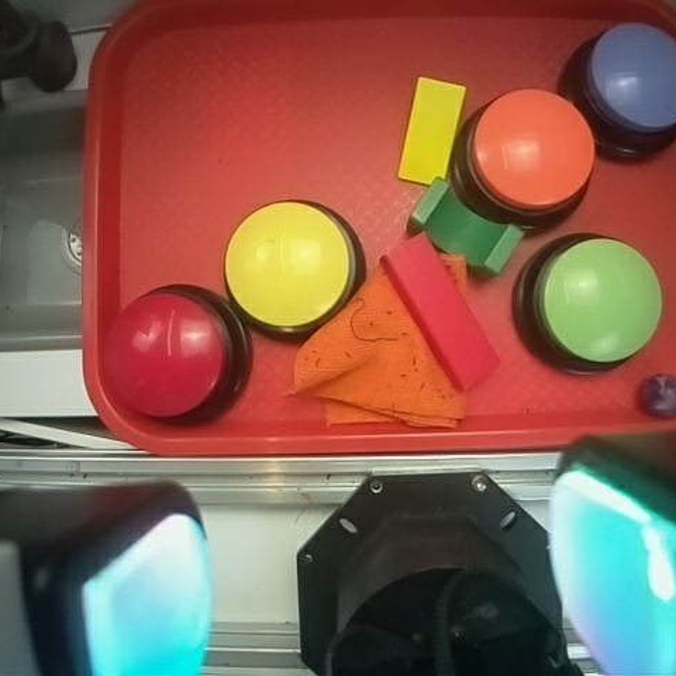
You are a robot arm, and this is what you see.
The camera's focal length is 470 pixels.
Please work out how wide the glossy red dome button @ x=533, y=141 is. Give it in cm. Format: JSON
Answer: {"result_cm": 7.2}
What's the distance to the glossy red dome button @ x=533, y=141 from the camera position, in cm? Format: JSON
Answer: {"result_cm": 26.1}
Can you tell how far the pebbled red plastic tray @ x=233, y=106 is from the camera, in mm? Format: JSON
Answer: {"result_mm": 294}
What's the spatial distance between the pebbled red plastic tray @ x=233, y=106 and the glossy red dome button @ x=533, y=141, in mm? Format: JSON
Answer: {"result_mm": 190}
